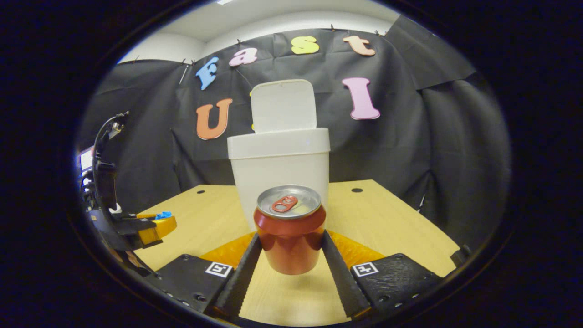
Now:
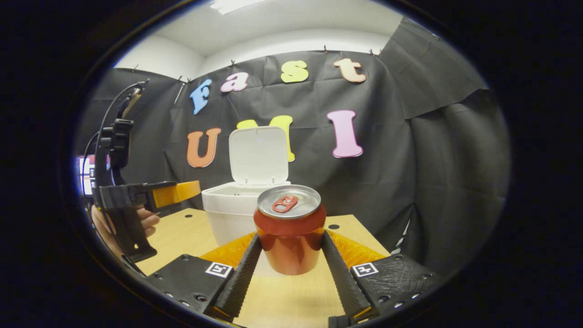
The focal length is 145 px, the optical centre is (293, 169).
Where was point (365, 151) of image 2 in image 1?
[382, 115]
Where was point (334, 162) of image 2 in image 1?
[353, 124]
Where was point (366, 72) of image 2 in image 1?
[375, 48]
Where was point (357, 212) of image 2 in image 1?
[378, 175]
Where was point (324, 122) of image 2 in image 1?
[340, 88]
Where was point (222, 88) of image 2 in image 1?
[231, 63]
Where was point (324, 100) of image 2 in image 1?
[337, 69]
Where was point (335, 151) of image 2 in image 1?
[353, 113]
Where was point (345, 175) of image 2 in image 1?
[363, 138]
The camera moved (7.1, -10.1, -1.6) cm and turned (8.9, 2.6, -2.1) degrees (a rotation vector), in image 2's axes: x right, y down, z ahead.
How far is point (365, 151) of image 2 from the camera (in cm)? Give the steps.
Same point in image 1: (382, 115)
Lens distortion: too large to triangulate
Depth ≈ 71.3 cm
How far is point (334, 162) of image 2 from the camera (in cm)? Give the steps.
Same point in image 1: (353, 124)
Lens distortion: too large to triangulate
Depth ≈ 74.2 cm
